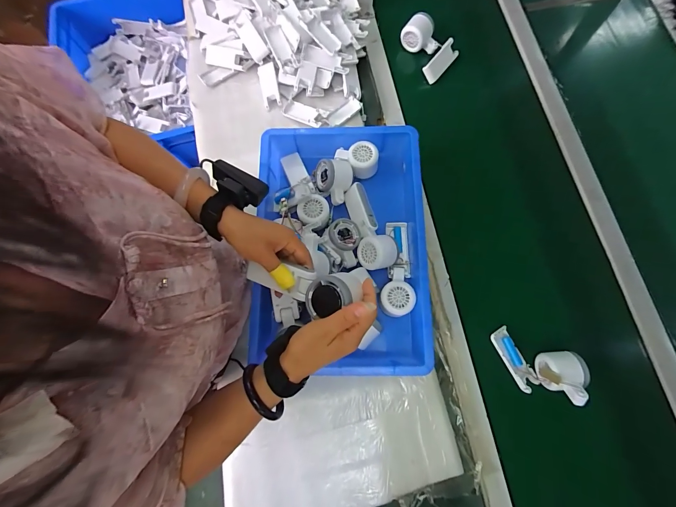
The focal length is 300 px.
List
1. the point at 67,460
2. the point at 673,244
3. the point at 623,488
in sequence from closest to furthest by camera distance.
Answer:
the point at 67,460 < the point at 623,488 < the point at 673,244

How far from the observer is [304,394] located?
0.53 meters

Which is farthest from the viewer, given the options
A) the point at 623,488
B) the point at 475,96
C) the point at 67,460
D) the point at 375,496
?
the point at 475,96

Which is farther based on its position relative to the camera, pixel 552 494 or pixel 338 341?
pixel 552 494

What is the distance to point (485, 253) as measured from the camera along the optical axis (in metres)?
0.80

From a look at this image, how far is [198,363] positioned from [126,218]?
149mm

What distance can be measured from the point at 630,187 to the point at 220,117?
0.88 metres

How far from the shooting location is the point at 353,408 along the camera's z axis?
1.687 ft

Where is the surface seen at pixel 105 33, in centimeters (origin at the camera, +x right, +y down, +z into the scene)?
(-69.2, -65.6, 90.4)

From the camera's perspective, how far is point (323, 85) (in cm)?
65.5

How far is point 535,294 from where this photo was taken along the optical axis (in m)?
0.74

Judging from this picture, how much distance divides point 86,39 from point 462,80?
1.08 m

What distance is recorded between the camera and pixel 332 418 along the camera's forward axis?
0.51 metres

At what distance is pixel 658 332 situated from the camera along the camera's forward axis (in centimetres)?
53.5

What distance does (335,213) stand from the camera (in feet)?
1.90

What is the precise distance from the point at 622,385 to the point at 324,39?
93.1 cm

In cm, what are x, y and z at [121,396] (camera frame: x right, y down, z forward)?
(-16.7, 11.0, 23.4)

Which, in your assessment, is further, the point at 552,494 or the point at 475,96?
the point at 475,96

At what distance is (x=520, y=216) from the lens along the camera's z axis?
0.75m

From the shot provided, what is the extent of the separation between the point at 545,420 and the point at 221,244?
712mm

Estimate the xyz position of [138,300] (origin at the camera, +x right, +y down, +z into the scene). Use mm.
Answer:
(-165, 39, 250)

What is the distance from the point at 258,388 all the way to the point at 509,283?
67.6 centimetres
